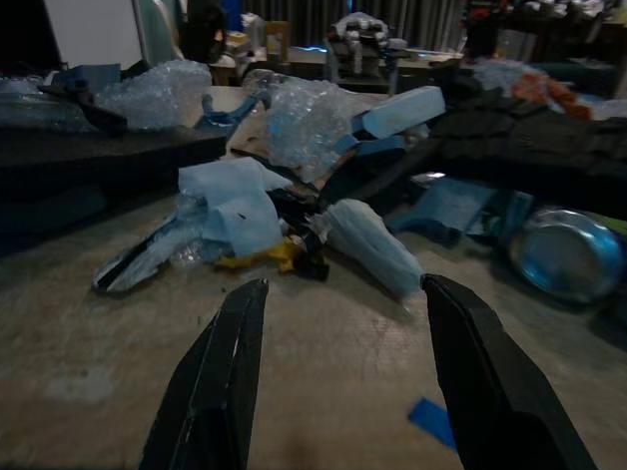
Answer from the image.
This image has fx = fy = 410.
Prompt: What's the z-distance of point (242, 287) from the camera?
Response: Roughly 10.4 cm.

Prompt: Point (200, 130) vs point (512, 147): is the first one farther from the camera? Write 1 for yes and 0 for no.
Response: 1

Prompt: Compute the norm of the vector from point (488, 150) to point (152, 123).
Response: Roughly 28.3 cm.

